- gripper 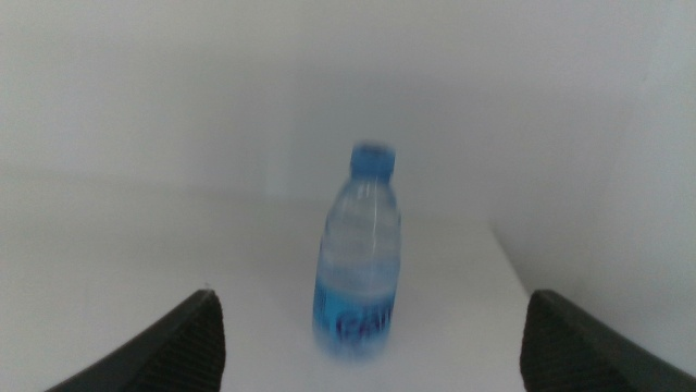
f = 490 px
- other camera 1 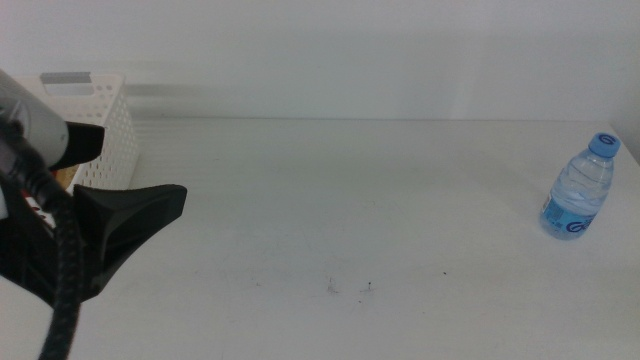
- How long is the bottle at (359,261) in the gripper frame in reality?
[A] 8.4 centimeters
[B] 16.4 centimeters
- [B]
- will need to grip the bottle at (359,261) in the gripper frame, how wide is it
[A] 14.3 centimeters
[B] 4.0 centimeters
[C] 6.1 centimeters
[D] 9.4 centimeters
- [C]
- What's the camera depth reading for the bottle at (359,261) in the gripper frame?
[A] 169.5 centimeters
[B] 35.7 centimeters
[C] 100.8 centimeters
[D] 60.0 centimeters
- [B]
